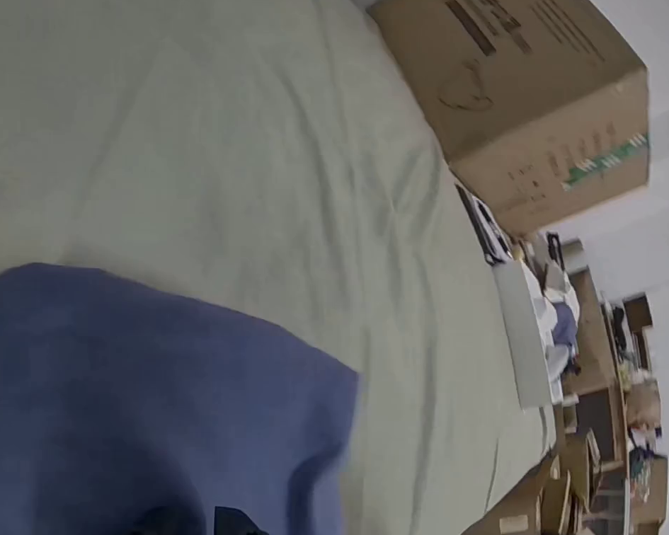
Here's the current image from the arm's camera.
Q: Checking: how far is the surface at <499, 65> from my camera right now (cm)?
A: approximately 79.7 cm
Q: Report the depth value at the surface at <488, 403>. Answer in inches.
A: approximately 20.8 in
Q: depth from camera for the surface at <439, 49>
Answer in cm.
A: approximately 89.7 cm
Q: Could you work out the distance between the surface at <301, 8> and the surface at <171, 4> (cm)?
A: approximately 32.5 cm
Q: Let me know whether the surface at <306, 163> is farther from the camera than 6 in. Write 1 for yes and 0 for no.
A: 1
